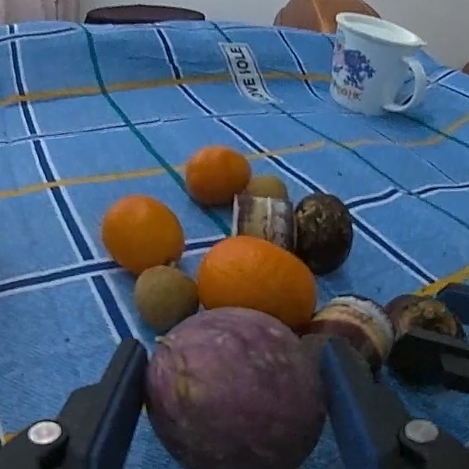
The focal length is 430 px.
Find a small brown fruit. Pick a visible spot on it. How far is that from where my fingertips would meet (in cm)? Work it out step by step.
Where the fingertips would meet: pixel (232, 352), depth ≈ 13.1 cm
Small brown fruit: pixel (167, 297), depth ≈ 16.4 cm
Ahead = object depth − fingertip depth = 16.4 − 13.1 = 3.3 cm
Right of the fingertips ≈ -2.5 cm
Down from the fingertips ≈ -1.2 cm
Total distance = √(ahead² + right² + down²) = √(3.3² + (-2.5)² + (-1.2)²) = 4.3 cm
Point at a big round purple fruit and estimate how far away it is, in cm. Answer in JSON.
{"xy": [235, 396], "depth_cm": 9.2}
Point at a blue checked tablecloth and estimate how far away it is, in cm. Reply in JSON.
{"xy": [387, 194], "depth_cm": 28.3}
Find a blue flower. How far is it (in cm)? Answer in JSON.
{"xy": [369, 74], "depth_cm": 41.7}
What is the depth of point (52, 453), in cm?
7.0
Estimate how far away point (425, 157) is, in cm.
37.4
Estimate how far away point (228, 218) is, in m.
0.246
